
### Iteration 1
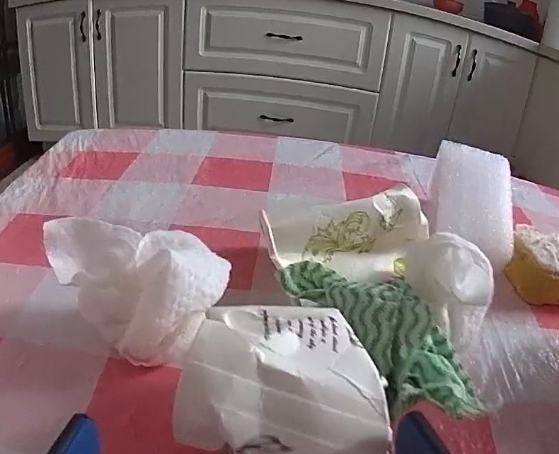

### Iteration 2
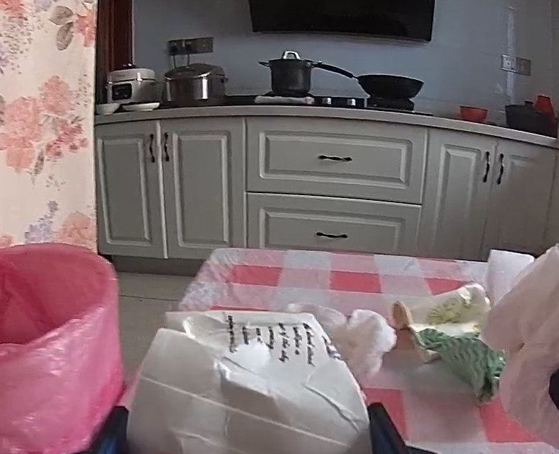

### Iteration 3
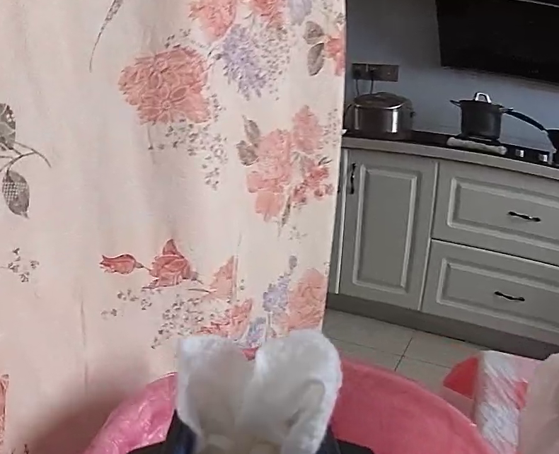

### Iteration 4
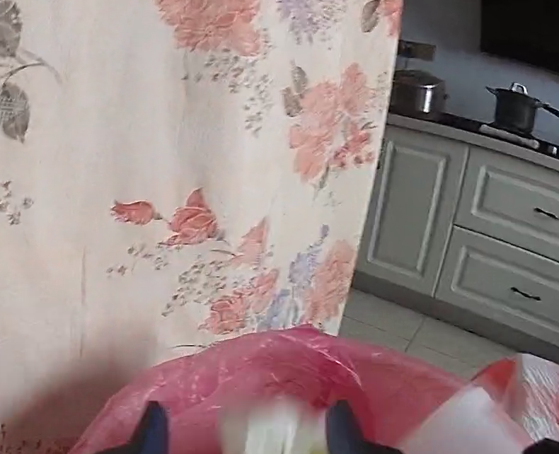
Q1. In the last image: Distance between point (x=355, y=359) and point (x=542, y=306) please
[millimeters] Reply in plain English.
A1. Somewhere around 1591 millimeters.

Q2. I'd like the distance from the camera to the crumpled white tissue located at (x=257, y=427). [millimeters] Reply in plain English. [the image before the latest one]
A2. About 93 millimeters.

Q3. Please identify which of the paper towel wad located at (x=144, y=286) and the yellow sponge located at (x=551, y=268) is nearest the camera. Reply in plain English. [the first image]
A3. The paper towel wad is closer.

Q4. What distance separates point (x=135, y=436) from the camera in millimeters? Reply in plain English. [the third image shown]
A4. Estimated at 238 millimeters.

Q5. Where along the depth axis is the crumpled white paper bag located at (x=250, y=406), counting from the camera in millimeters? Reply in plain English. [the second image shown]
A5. About 99 millimeters.

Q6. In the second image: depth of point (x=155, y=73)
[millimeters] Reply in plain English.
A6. Depth: 2141 millimeters.

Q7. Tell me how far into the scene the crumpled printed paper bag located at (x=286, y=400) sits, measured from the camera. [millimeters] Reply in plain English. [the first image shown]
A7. About 114 millimeters from the camera.

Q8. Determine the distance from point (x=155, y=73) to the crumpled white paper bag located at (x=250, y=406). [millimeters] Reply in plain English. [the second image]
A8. Around 2305 millimeters.

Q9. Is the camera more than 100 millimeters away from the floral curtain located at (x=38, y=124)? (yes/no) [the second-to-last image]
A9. yes

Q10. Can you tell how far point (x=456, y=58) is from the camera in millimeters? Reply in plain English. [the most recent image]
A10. Estimated at 1944 millimeters.

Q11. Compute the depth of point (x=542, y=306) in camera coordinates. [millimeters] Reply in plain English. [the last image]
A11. 1482 millimeters from the camera.

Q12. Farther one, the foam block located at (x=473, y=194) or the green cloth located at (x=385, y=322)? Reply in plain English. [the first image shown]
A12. The foam block is the farther one.

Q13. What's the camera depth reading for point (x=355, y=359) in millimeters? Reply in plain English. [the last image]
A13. Roughly 256 millimeters.

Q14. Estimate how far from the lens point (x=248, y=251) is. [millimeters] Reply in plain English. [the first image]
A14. Around 254 millimeters.

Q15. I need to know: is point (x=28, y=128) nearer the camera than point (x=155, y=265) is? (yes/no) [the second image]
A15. yes

